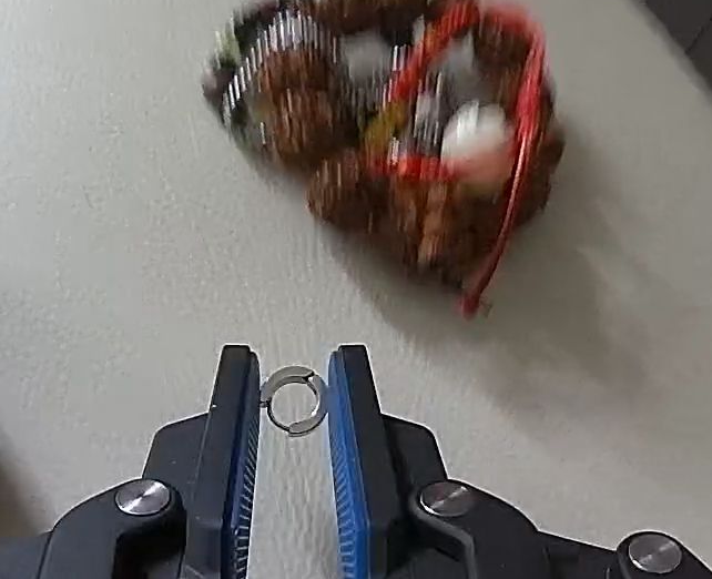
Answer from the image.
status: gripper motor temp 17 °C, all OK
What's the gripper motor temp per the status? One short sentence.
The gripper motor temperature is 17 °C.
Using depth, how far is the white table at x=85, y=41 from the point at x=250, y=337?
Approximately 0.097 meters.
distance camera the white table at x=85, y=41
0.171 meters.
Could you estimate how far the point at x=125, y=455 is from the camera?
0.129 meters.
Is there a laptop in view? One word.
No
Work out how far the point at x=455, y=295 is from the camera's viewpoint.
It's about 0.165 meters away.
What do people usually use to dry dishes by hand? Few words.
A tea towel
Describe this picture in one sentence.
A black gripper with blue-lined jaws has a small silver ring between them over a pale surface, with a blurry brown beaded bundle and a red cord behind it.
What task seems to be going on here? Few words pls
Picking up or placing jewellery
